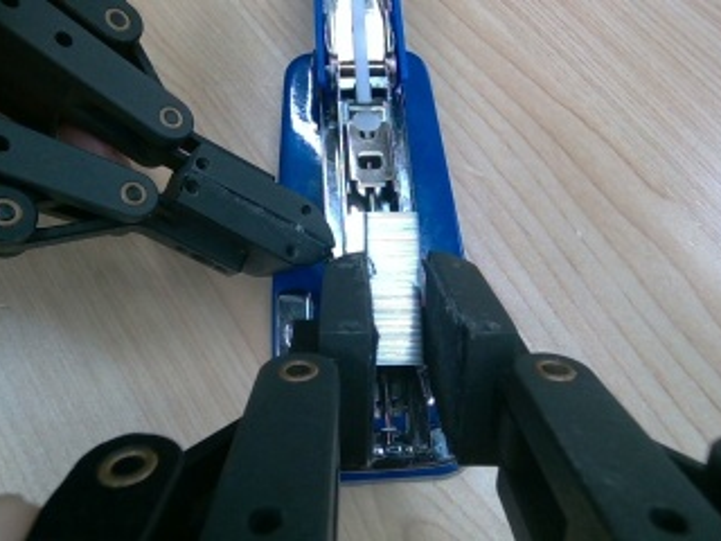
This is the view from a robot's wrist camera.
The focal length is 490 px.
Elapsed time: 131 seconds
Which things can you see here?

An open blue stapler, a strip of silver staples, black gripper parts and a light wooden surface.

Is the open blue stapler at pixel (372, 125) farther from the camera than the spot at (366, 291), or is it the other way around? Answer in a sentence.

For the open blue stapler at pixel (372, 125) versus the spot at (366, 291), the deeper object is the open blue stapler at pixel (372, 125).

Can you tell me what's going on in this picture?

Black gripper jaws are positioned around a strip of staples in an open blue stapler on a light wooden surface, with another black gripper reaching in from the left.

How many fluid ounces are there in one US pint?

There are 16 US fluid ounces in one US pint.

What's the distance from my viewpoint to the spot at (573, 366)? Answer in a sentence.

The camera is separated from the spot at (573, 366) by 2.7 inches.

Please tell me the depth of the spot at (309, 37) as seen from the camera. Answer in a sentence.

The spot at (309, 37) sits 7.1 inches from the camera.

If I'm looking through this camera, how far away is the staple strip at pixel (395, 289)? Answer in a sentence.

Measured from the camera, the staple strip at pixel (395, 289) is 3.7 inches away.

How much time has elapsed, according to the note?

131 seconds

